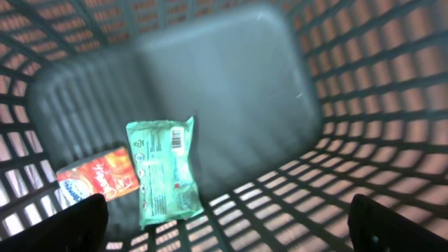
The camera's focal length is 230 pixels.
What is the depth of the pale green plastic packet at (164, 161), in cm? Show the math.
Physical size ~ 12.4 cm
Endpoints: (159, 120), (173, 219)
Size in pixels = sqrt((173 - 159)**2 + (219 - 120)**2) = 100 px
Depth = focal length * physical size / size in pixels = 230 * 12.4 / 100 = 28.5 cm
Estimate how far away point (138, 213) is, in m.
0.292
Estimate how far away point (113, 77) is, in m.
0.290
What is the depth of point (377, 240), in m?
0.071
